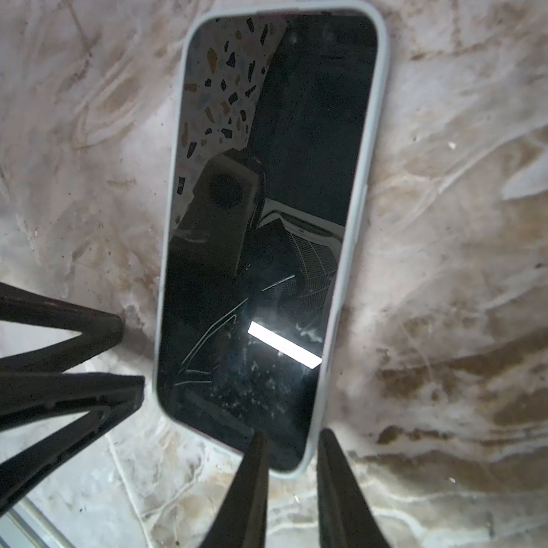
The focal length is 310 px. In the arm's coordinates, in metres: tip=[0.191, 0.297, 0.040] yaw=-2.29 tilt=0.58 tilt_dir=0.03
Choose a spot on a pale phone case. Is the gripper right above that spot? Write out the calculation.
Pale phone case: at (360, 199)
Where the gripper would land: (314, 415)
Offset right in the picture ≈ 0.016 m
Offset up in the picture ≈ 0.073 m
Picture right, in the arm's axes = (cos(yaw), sin(yaw)) = (cos(-2.29), sin(-2.29)) = (-0.659, -0.752)
Picture up, in the arm's axes = (-sin(yaw), cos(yaw)) = (0.752, -0.659)
Move = offset right · picture right + offset up · picture up = 0.016 · (-0.659, -0.752) + 0.073 · (0.752, -0.659) = (0.044, -0.060) m
Goal = tip + move = (0.191, 0.297) + (0.044, -0.060) = (0.235, 0.237) m
Distance to move = √(0.044² + (-0.060)²) = 0.074 m
Lined up (within 0.02 m)? 0.074 ≥ 0.02, so no
